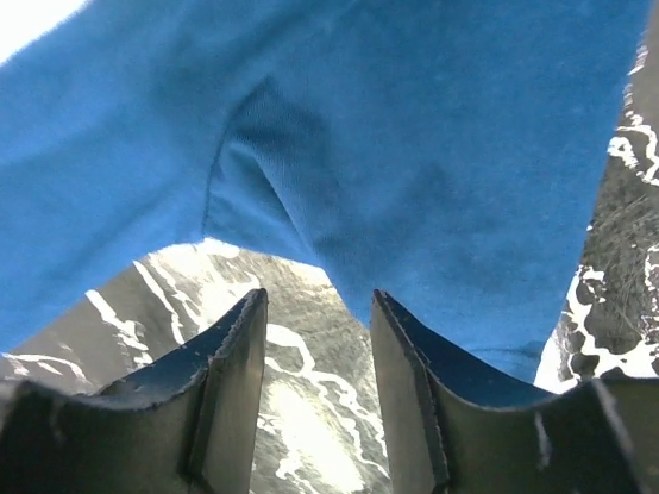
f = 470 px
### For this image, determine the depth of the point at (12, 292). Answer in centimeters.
Approx. 23.7cm

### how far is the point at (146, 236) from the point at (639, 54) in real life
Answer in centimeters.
Approx. 20.2cm

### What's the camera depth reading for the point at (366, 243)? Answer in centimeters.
Approx. 19.5cm

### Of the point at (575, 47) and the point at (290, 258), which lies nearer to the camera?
The point at (575, 47)

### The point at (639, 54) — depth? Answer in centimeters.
Approx. 15.3cm

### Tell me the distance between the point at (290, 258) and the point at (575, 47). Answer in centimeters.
Approx. 13.2cm

